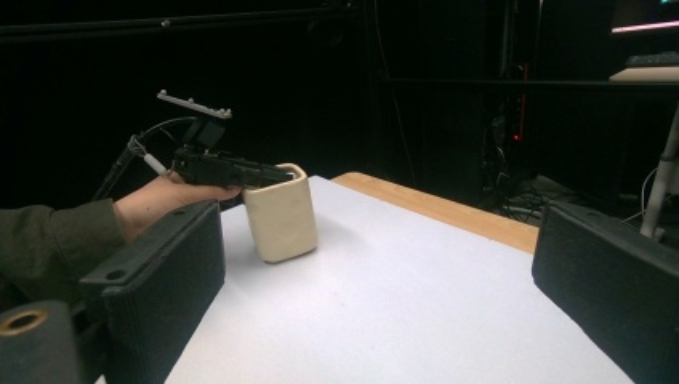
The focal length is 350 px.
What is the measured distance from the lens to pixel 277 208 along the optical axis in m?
0.429

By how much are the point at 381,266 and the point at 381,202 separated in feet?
0.598

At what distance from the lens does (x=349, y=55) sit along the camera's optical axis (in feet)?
4.789

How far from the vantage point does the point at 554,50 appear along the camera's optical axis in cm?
178.6

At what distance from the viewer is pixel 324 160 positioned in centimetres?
149.5

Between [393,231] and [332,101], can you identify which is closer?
[393,231]

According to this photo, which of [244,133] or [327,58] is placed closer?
[244,133]

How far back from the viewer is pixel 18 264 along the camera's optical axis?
31.8cm

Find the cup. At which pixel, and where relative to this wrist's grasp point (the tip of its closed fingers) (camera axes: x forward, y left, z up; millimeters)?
(281, 212), offset (320, 81, -15)

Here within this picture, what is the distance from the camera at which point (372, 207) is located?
0.582 meters

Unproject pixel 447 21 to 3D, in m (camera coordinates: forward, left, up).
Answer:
(1.552, -0.489, 0.772)

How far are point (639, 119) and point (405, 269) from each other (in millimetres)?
1492

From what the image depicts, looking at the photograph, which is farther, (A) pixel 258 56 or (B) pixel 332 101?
(B) pixel 332 101

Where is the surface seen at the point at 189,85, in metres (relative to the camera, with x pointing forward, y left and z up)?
(1.102, 0.474, 0.343)

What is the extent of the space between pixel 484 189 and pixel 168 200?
66.35 inches

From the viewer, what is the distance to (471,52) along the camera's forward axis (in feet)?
5.047

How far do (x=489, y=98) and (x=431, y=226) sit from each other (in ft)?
5.084

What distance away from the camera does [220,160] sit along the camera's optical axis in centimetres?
39.6
